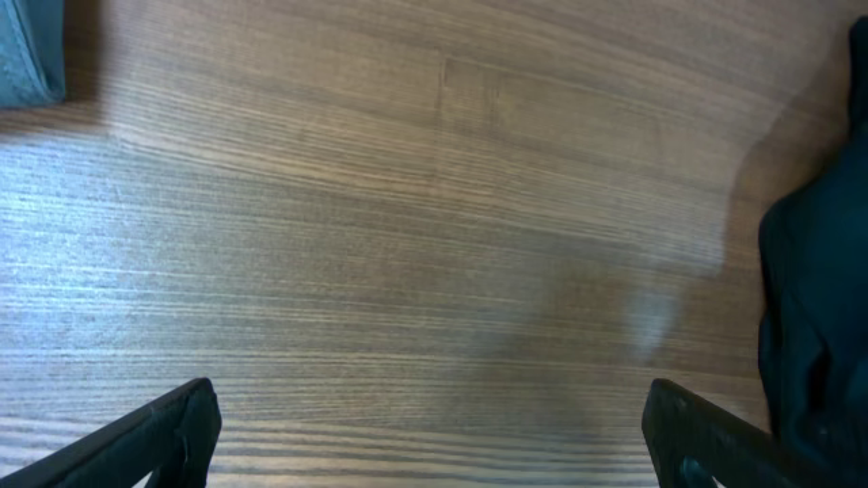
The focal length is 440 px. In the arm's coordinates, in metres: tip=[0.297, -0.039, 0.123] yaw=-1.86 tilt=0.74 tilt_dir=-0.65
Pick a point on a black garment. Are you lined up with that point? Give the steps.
Black garment: at (821, 326)
Where the gripper would land if lowered vertically: (349, 368)
Gap right in the picture ≈ 0.302 m
Gap up in the picture ≈ 0.026 m
Picture right, in the arm's axes = (cos(yaw), sin(yaw)) = (cos(-1.86), sin(-1.86)) = (-0.285, -0.958)
Picture up, in the arm's axes = (-sin(yaw), cos(yaw)) = (0.958, -0.285)
Move = gap right · picture right + gap up · picture up = 0.302 · (-0.285, -0.958) + 0.026 · (0.958, -0.285) = (-0.061, -0.297) m
New position = tip + move = (0.297, -0.039) + (-0.061, -0.297) = (0.236, -0.336) m
Distance to move = √((-0.061)² + (-0.297)²) = 0.303 m
Lined up (within 0.02 m)? 0.303 ≥ 0.02, so no
